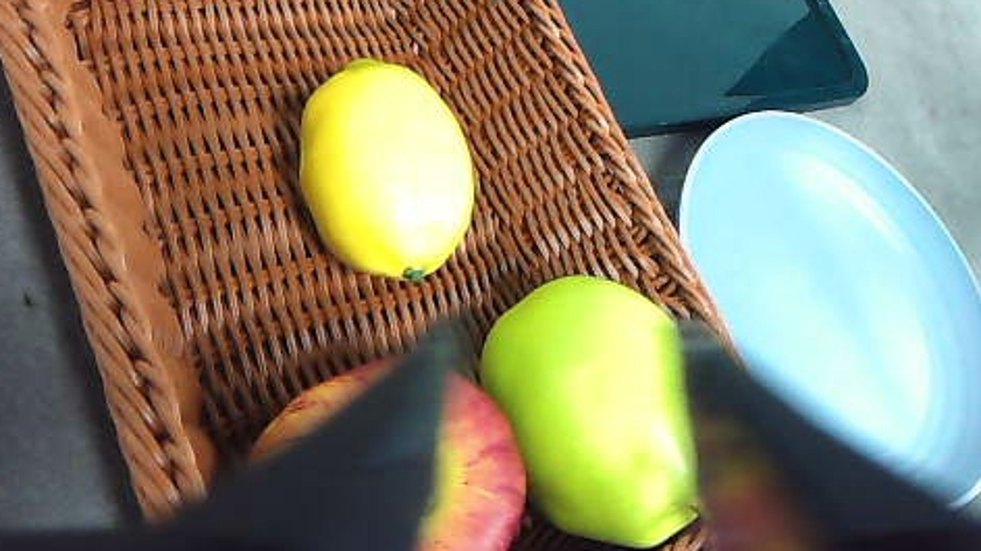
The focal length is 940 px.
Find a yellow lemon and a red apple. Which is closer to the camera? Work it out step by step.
Yellow lemon: pixel (385, 169), depth ≈ 29.9 cm
Red apple: pixel (470, 485), depth ≈ 24.4 cm
Depths: 24.4 < 29.9
Answer: red apple
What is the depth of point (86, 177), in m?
0.246
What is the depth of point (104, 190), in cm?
25.3
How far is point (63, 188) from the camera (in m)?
0.243
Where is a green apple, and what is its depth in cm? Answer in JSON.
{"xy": [595, 410], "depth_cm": 27.5}
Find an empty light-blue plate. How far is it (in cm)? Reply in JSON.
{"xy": [844, 298], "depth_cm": 47.6}
